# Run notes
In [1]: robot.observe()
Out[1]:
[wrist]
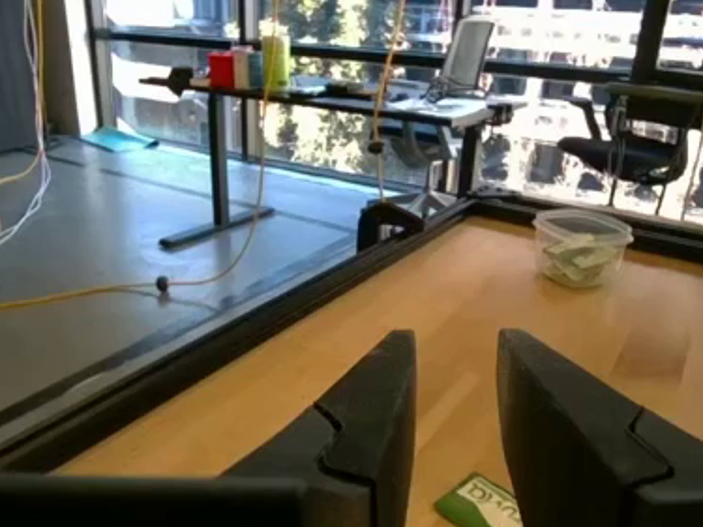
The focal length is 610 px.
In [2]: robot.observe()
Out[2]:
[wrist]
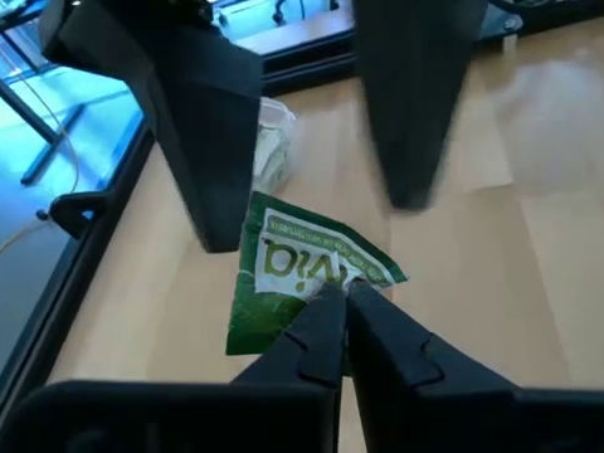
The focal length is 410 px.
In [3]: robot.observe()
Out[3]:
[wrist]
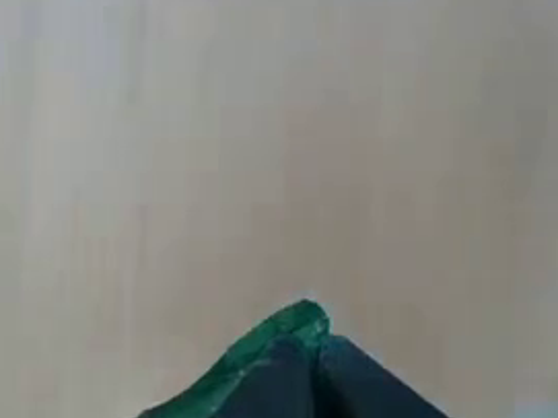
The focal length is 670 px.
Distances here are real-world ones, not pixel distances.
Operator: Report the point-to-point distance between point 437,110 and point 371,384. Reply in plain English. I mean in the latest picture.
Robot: The vector from point 437,110 to point 371,384 has a length of 133 mm.
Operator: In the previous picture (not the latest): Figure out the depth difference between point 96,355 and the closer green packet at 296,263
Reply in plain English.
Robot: With the green packet at 296,263 set to zero depth, point 96,355 sits at 223 mm.
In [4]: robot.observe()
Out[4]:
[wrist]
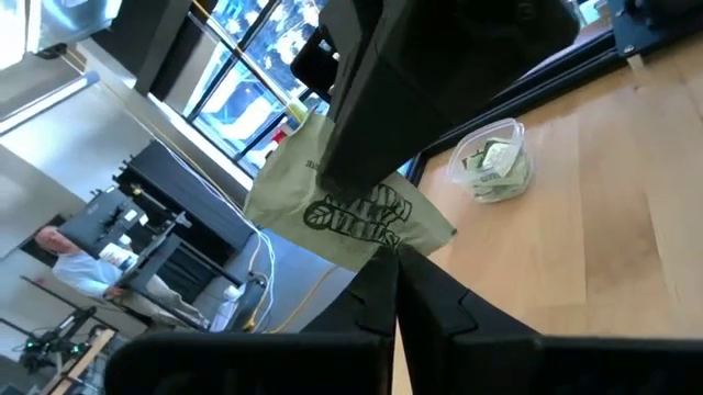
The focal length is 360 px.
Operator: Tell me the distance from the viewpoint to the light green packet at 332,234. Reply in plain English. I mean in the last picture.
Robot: The light green packet at 332,234 has a depth from the camera of 114 mm.
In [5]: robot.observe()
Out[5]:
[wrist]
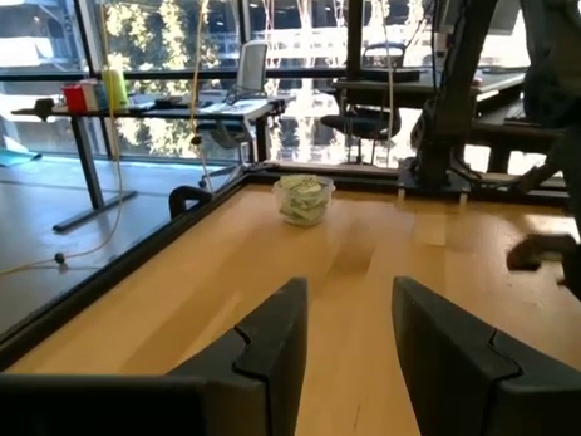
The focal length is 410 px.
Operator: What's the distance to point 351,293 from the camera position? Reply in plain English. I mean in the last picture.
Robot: The depth of point 351,293 is 480 mm.
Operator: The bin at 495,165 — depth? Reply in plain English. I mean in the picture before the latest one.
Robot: The z-distance from the camera to the bin at 495,165 is 381 mm.
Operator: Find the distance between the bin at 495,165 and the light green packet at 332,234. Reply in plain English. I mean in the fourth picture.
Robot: The vector from the bin at 495,165 to the light green packet at 332,234 has a length of 315 mm.
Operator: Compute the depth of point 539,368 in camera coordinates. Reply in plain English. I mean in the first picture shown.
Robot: The depth of point 539,368 is 86 mm.
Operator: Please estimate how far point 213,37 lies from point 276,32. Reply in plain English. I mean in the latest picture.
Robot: The direct distance between point 213,37 and point 276,32 works out to 537 mm.
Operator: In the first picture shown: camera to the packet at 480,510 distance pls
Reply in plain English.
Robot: The picture puts the packet at 480,510 at a depth of 330 mm.
